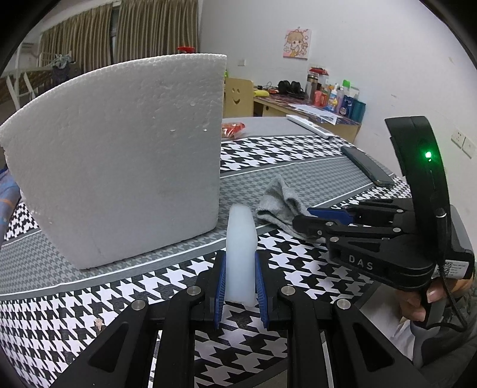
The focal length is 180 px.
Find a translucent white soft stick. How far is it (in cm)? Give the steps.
Pixel: (241, 244)
Opposite edges: (226, 255), (254, 255)
Apparent size = 254 - 226 = 28 px
Actual size ~ 1.9 cm
Depth = focal length * actual size / apparent size = 180 * 1.9 / 28 = 12.2 cm
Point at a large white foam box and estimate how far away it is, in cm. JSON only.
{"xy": [113, 158], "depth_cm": 9.0}
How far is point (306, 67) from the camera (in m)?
1.077
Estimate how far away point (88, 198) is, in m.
0.095
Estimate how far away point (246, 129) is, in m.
0.434
